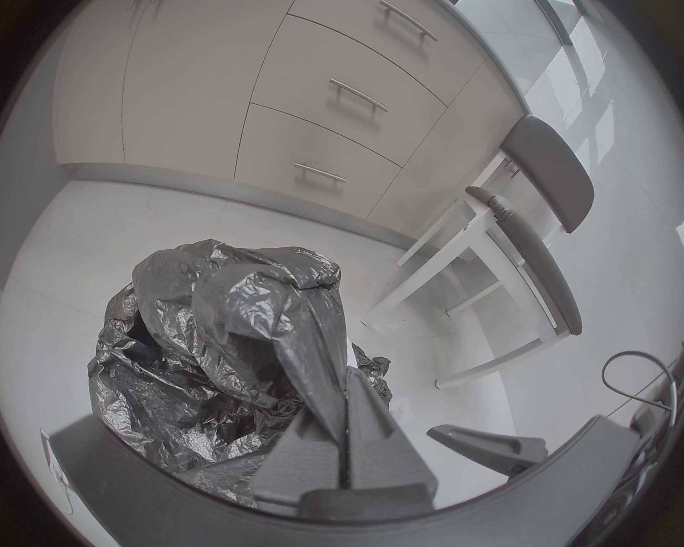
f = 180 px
- more remote of the spot at (442,317) and the spot at (488,180): the spot at (442,317)
- the spot at (486,329) camera depth: 86 cm
- the spot at (236,219) depth from viewpoint: 52 cm
- farther object (the spot at (354,334) | the spot at (501,267)): the spot at (354,334)
- the spot at (480,272) depth from viewpoint: 95 cm
- Distance (the spot at (236,219), the spot at (486,329)): 130 cm
